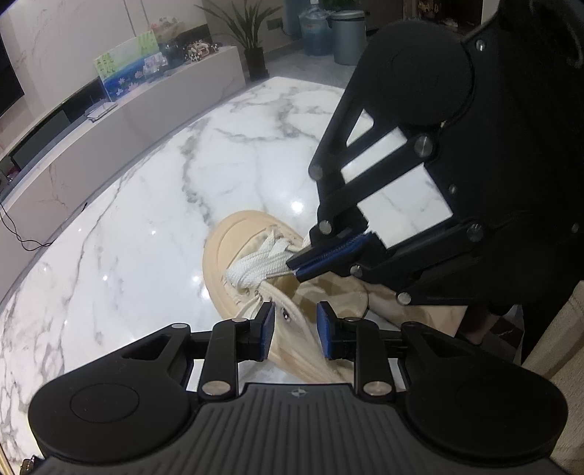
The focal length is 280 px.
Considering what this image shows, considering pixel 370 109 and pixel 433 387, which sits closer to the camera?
pixel 433 387

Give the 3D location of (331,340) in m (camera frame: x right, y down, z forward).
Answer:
(0.016, 0.043, 0.109)

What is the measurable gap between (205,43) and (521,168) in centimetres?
179.2

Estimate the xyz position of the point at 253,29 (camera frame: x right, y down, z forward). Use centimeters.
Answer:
(-25.6, -134.6, 139.3)

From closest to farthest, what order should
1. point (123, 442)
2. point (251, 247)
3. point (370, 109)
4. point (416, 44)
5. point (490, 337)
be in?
point (123, 442) → point (416, 44) → point (370, 109) → point (251, 247) → point (490, 337)

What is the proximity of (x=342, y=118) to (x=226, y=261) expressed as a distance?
0.543ft

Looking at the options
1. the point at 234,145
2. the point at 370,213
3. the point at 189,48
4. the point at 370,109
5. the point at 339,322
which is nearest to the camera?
the point at 370,109

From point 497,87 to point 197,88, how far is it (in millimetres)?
1622

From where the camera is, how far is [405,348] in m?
0.094

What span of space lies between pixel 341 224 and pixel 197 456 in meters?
0.115

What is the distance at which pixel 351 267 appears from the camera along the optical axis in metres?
0.138

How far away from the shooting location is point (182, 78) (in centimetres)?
123.0

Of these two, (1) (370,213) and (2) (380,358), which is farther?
(1) (370,213)

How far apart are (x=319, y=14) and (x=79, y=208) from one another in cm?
205.2

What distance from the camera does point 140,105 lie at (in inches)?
44.80

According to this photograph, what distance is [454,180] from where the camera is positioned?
8.9cm

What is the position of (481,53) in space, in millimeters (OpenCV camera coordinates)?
(63, -63, 60)

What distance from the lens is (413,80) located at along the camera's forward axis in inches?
3.09

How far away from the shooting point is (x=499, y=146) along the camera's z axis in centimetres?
7.2

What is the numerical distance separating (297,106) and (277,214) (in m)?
0.287

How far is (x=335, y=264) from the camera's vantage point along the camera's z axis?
0.469ft

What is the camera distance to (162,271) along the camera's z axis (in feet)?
1.007

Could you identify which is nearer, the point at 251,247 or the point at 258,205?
the point at 251,247
